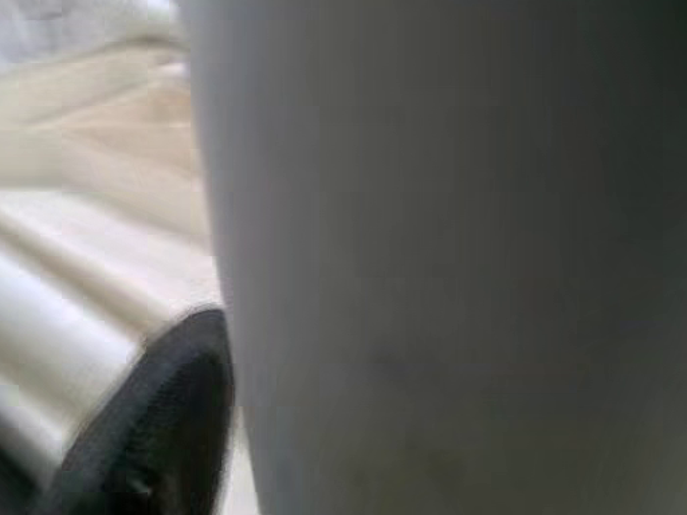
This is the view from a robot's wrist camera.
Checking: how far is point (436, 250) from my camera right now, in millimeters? Around 48 mm.
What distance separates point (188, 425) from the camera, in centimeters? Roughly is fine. 7 cm, roughly.
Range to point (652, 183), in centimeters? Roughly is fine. 5 cm.
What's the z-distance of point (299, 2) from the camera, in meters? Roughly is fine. 0.05 m from the camera.
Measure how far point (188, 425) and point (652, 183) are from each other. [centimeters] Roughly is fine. It comes to 6 cm.
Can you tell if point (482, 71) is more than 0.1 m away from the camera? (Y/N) N
